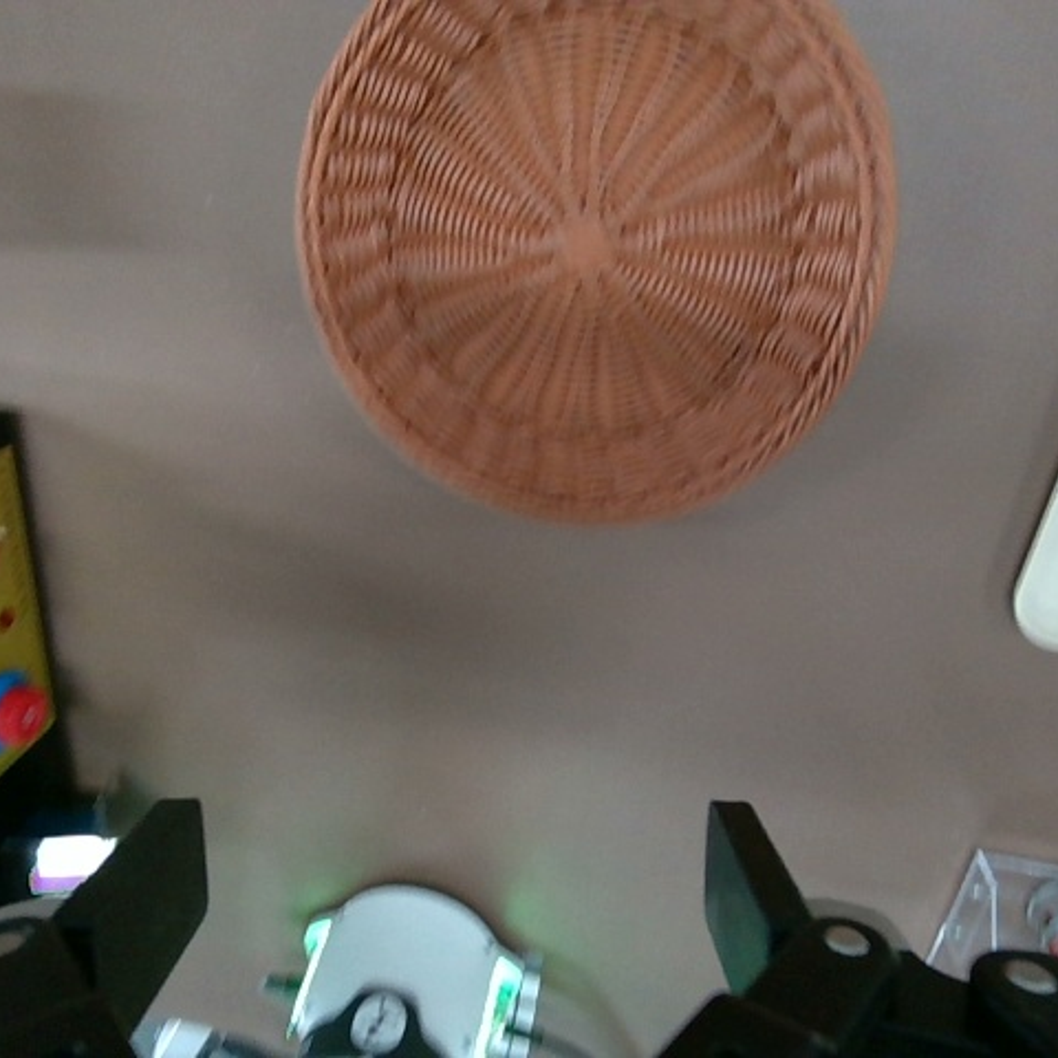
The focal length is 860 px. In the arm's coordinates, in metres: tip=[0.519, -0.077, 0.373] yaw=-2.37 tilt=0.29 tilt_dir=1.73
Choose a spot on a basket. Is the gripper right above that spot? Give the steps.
Basket: at (598, 243)
Where the gripper would land: (606, 383)
Error right in the picture ≈ -0.005 m
Error up in the picture ≈ 0.078 m
Picture right, in the arm's axes = (cos(yaw), sin(yaw)) = (cos(-2.37), sin(-2.37)) = (-0.717, -0.697)
Picture up, in the arm's axes = (-sin(yaw), cos(yaw)) = (0.697, -0.717)
Move = error right × picture right + error up × picture up = -0.005 × (-0.717, -0.697) + 0.078 × (0.697, -0.717) = (0.058, -0.052) m
New position = tip + move = (0.519, -0.077) + (0.058, -0.052) = (0.577, -0.129) m
Distance to move = √(0.058² + (-0.052)²) = 0.078 m
Lined up (within 0.02 m)? 0.078 ≥ 0.02, so no
